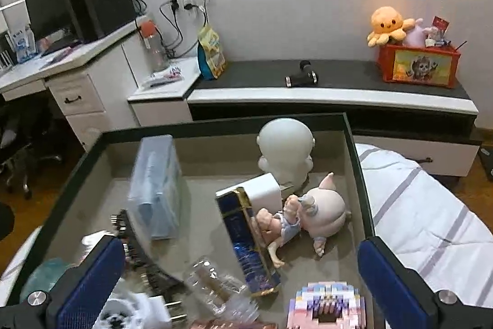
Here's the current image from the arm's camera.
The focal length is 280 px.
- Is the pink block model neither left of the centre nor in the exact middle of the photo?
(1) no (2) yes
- (2)
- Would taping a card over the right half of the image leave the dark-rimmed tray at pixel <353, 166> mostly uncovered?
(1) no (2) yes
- (1)
